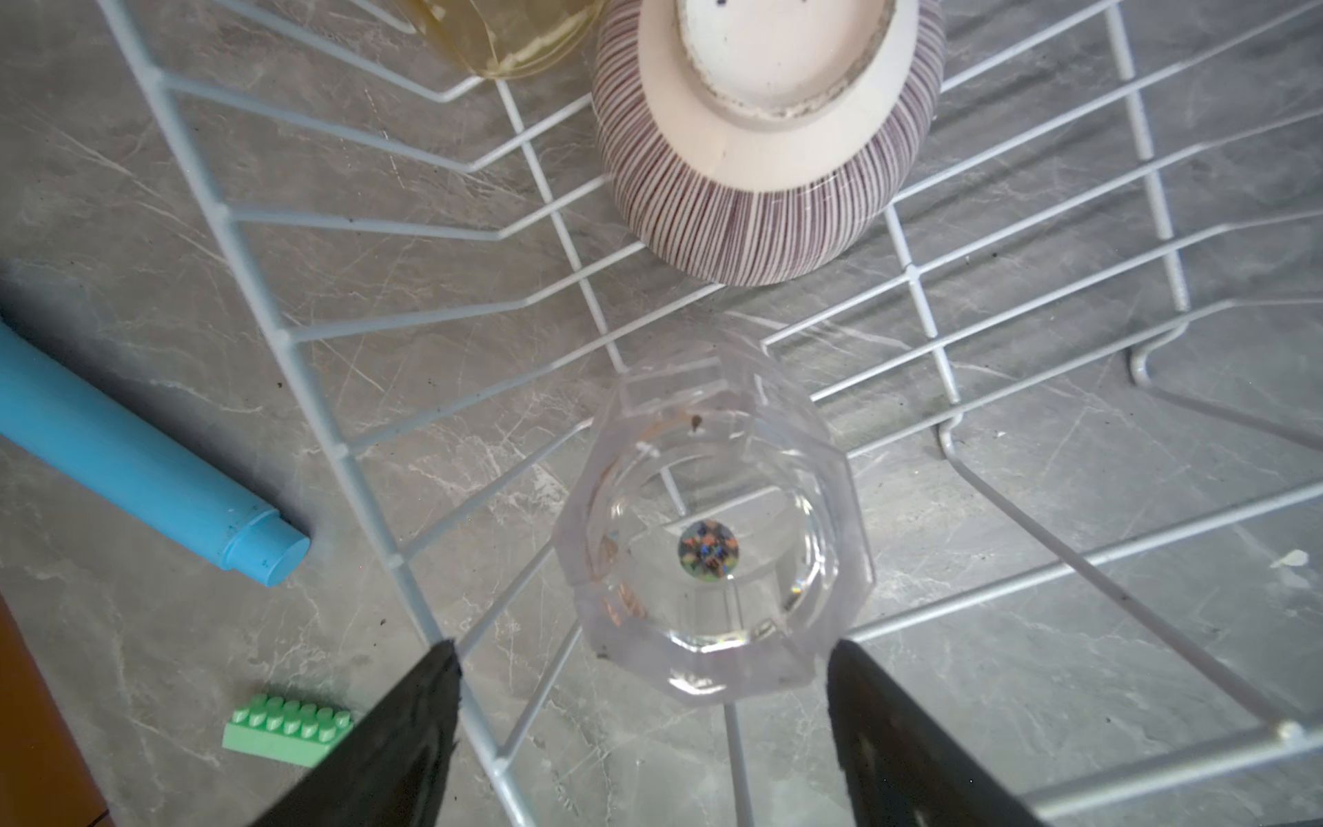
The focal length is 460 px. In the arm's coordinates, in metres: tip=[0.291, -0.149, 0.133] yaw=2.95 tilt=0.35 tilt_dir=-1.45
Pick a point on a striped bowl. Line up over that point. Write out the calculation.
Striped bowl: at (737, 236)
Spot straight below the gripper: (669, 485)
Offset right in the picture ≈ 0.022 m
Offset up in the picture ≈ 0.091 m
Picture right, in the arm's axes = (cos(yaw), sin(yaw)) = (cos(2.95), sin(2.95)) = (-0.982, 0.190)
Picture up, in the arm's axes = (-sin(yaw), cos(yaw)) = (-0.190, -0.982)
Move = offset right × picture right + offset up × picture up = 0.022 × (-0.982, 0.190) + 0.091 × (-0.190, -0.982) = (-0.039, -0.085) m
Goal = tip + move = (0.291, -0.149) + (-0.039, -0.085) = (0.252, -0.234) m
Distance to move = √((-0.039)² + (-0.085)²) = 0.094 m
Already lined up (within 0.02 m)? 0.094 ≥ 0.02, so no
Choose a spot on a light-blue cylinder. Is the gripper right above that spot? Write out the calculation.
Light-blue cylinder: at (154, 460)
Spot straight below the gripper: (669, 485)
Offset right in the picture ≈ -0.235 m
Offset up in the picture ≈ 0.011 m
Picture right, in the arm's axes = (cos(yaw), sin(yaw)) = (cos(2.95), sin(2.95)) = (-0.982, 0.190)
Picture up, in the arm's axes = (-sin(yaw), cos(yaw)) = (-0.190, -0.982)
Move = offset right × picture right + offset up × picture up = -0.235 × (-0.982, 0.190) + 0.011 × (-0.190, -0.982) = (0.229, -0.055) m
Goal = tip + move = (0.291, -0.149) + (0.229, -0.055) = (0.520, -0.204) m
Distance to move = √(0.229² + (-0.055)²) = 0.236 m
Lined up (within 0.02 m)? 0.236 ≥ 0.02, so no
